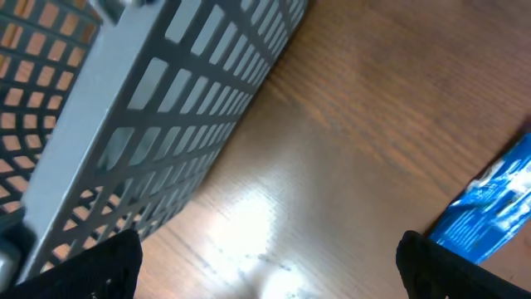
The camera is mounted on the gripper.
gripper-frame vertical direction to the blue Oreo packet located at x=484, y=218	down
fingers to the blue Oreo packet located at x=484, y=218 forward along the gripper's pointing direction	0.150 meters
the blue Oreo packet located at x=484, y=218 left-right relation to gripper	right
